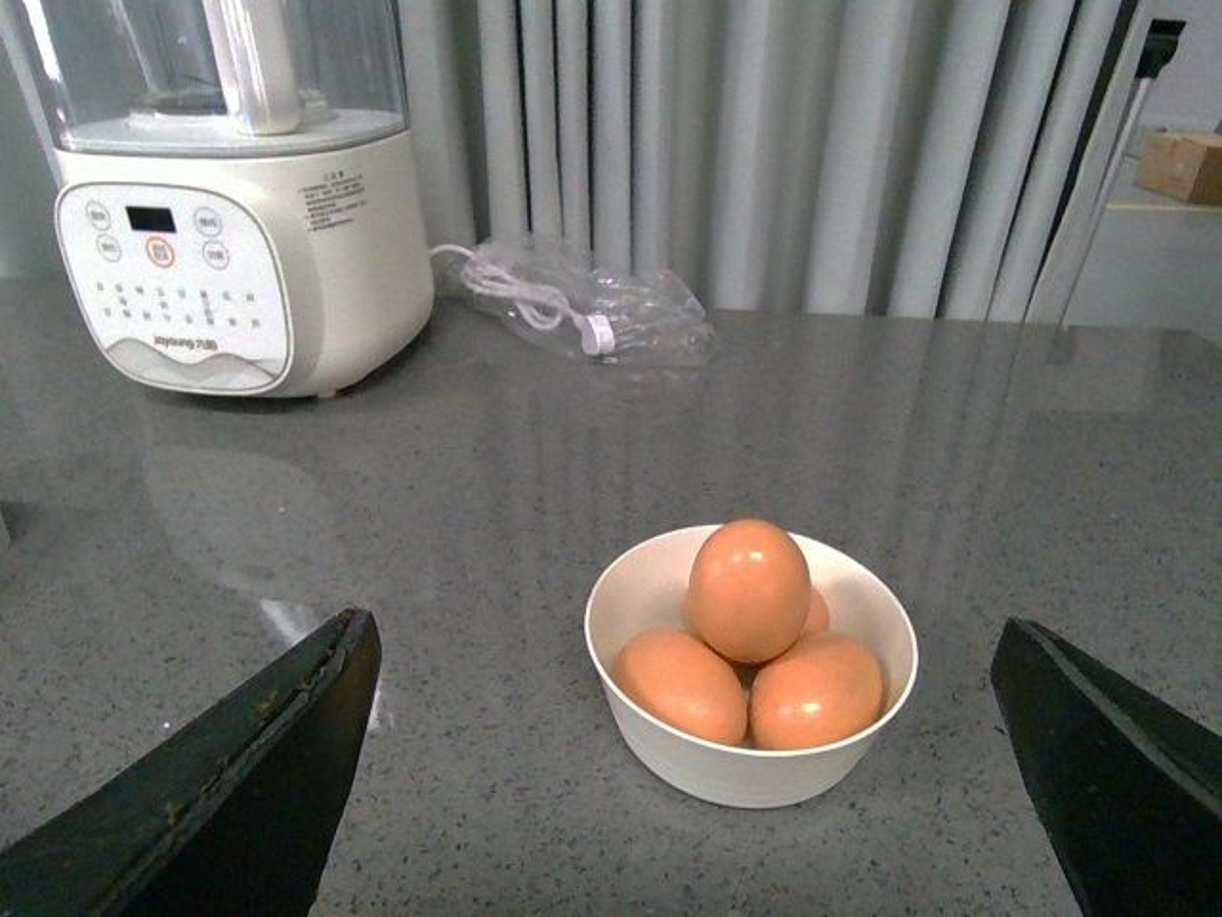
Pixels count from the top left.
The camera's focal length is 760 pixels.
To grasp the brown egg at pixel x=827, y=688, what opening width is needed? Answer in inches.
1.7 inches
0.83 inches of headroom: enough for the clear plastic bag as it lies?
No
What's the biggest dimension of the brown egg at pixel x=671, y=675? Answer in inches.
1.9 inches
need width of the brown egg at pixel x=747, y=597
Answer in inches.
1.6 inches
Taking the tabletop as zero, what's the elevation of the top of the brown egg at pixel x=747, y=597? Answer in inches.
3.3 inches
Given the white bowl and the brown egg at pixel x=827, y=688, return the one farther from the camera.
The white bowl
